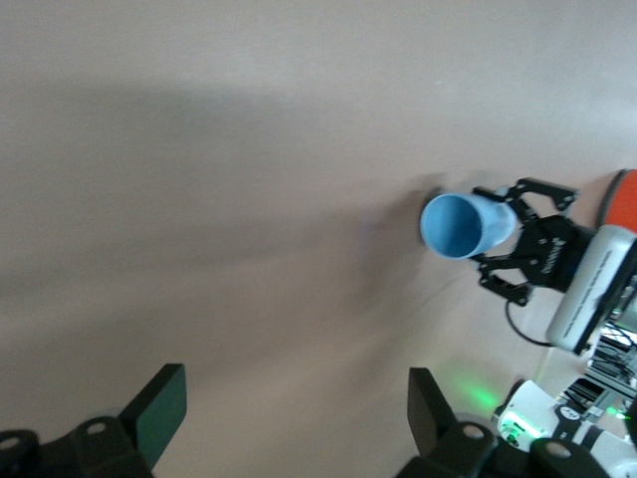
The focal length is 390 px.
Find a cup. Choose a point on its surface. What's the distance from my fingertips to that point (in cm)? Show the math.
Where the fingertips would meet: at (297, 389), depth ~ 16.4 cm
Cup: at (464, 225), depth ~ 49.1 cm
Forward = object depth - fingertip depth = 49.1 - 16.4 = 32.7 cm
Right of the fingertips ~ 19.2 cm
Down from the fingertips ~ -8.5 cm
Total distance = sqrt(forward**2 + right**2 + down**2) = sqrt(32.7**2 + 19.2**2 + (-8.5)**2) = 38.9 cm
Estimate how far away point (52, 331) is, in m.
0.26
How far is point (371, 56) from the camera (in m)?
0.35
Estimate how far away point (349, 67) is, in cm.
33.9
